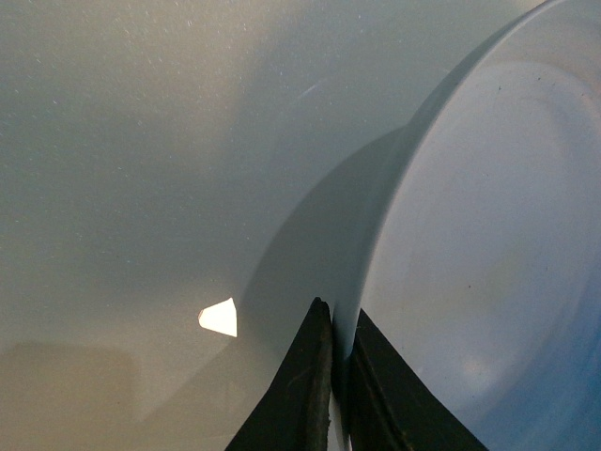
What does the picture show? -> A close-up of dark gripper fingers at the rim of a pale, round, plate-like object, above a smooth greyish surface with shadows and a small bright patch.
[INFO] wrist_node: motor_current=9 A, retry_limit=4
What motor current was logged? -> 9 A
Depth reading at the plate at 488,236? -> About 142 mm.
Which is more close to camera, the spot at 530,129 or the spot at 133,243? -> The spot at 133,243.
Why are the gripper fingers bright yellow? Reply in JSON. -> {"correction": "The gripper fingers are not bright yellow; they are black."}
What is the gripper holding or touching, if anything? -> It seems to be gripping the rim of a pale, round, plate-like object.
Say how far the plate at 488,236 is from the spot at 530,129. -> About 42 mm.
